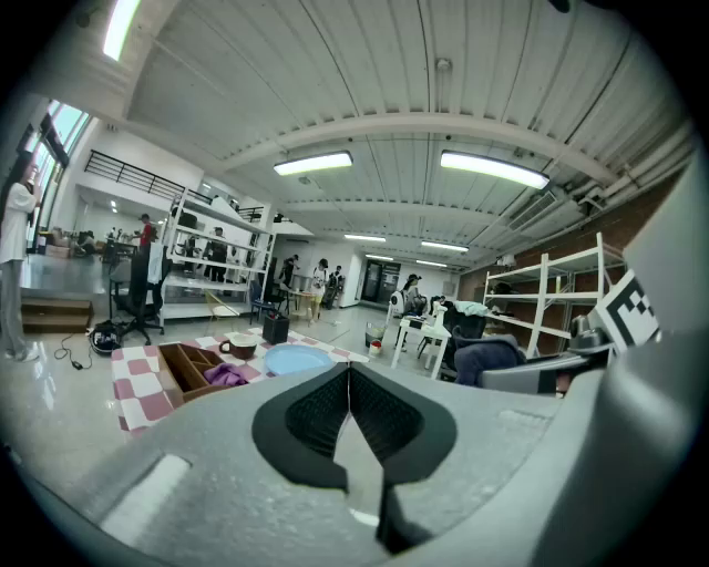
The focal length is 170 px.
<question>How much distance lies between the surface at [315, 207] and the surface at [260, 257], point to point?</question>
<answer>About 1.70m, straight-line.</answer>
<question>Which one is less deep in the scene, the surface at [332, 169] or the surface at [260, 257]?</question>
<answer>Looks like the surface at [332, 169].</answer>
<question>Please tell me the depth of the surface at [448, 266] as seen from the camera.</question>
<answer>The camera is 5.15m from the surface at [448, 266].</answer>
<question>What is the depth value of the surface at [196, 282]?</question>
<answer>It's about 2.16m away.</answer>
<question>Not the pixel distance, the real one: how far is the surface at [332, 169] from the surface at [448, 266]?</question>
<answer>Just about 4.69m.</answer>
